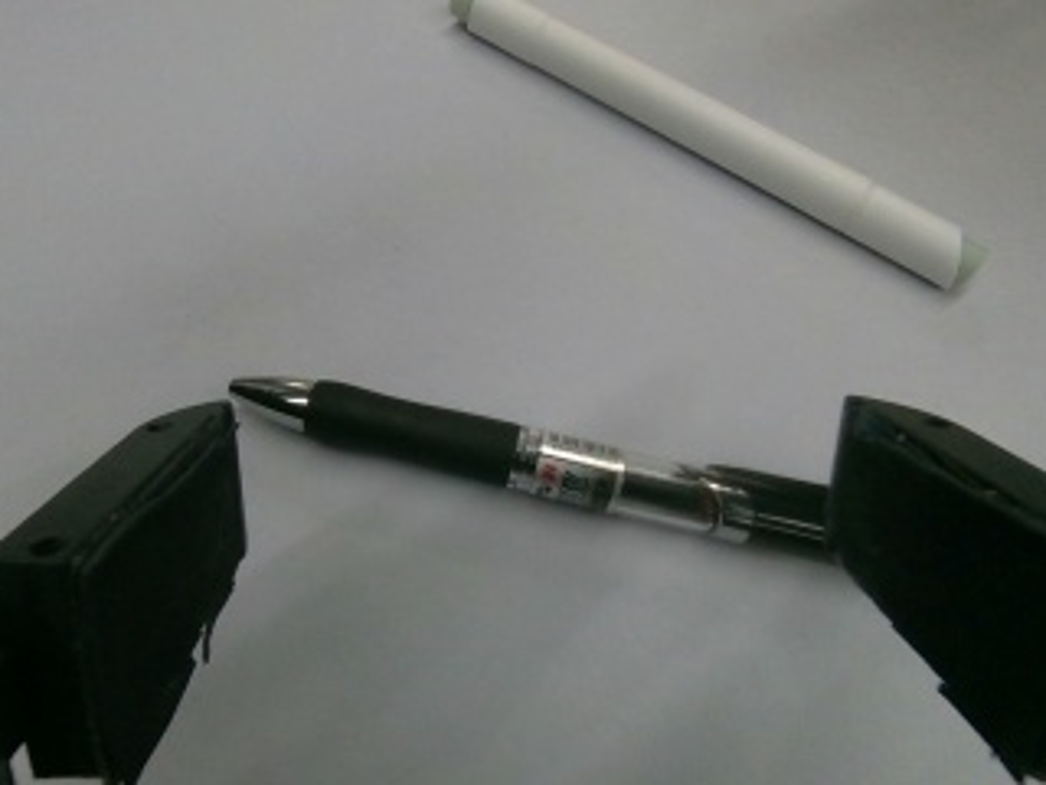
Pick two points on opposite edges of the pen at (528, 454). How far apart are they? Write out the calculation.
Actual size ≈ 1.2 cm
Edge pixels: (520, 492), (534, 428)
Size in the image = sqrt((534 - 520)^2 + (492 - 428)^2) = 66 px
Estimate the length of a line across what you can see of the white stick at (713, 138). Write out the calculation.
Actual size ≈ 1.2 cm
Edge pixels: (704, 155), (729, 109)
Size in the image = sqrt((729 - 704)^2 + (155 - 109)^2) = 52 px
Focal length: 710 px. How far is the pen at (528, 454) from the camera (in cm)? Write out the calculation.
Distance from the camera = focal length * actual size / size in the image = 710 * 1.2 / 66 = 12.9 cm
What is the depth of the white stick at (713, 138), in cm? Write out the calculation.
Distance from the camera = focal length * actual size / size in the image = 710 * 1.2 / 52 = 16.4 cm
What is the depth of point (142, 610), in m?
0.065
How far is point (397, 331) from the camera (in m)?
0.146
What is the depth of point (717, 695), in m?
0.116
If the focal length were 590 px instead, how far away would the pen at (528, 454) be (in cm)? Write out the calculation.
Distance from the camera = focal length * actual size / size in the image = 590 * 1.2 / 66 = 10.7 cm
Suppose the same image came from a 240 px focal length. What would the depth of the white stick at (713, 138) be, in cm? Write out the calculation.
Distance from the camera = focal length * actual size / size in the image = 240 * 1.2 / 52 = 5.5 cm
